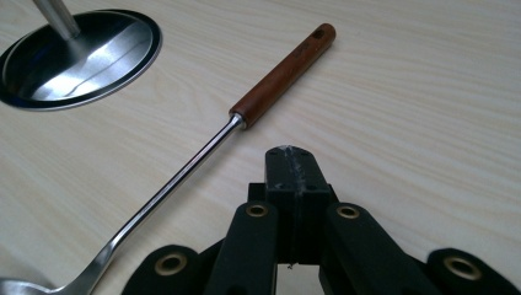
Seen from the camera, the red-brown handle lies at a depth of eighteen centimetres.
